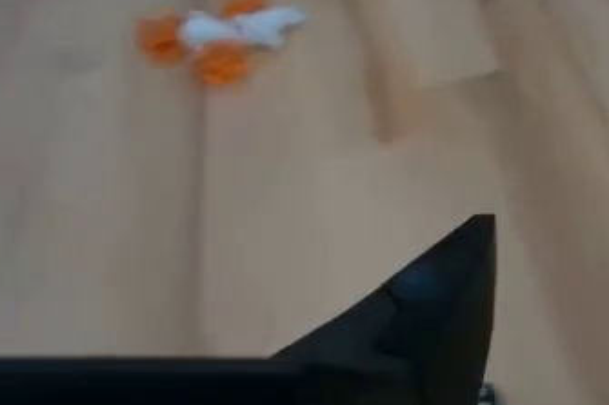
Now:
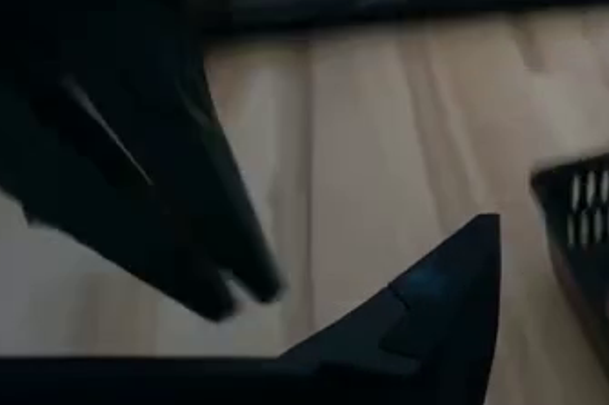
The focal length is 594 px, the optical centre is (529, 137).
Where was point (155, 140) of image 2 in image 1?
out of view
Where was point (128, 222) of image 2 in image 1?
moved
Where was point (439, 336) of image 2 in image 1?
on the gripper
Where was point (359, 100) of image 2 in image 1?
out of view
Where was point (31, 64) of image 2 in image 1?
out of view
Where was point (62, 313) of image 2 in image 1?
out of view
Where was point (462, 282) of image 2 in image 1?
on the gripper
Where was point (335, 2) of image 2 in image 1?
out of view
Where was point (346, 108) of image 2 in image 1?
out of view
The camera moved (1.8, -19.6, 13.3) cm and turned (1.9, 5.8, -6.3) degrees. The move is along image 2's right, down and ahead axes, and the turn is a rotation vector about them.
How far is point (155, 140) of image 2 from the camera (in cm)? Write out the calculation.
Match in image 1: out of view, so can't triangulate
Estimated depth ≈ 9.9 cm
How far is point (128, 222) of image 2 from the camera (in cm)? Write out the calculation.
Match in image 1: it moved, so can't triangulate
Estimated depth ≈ 9.8 cm
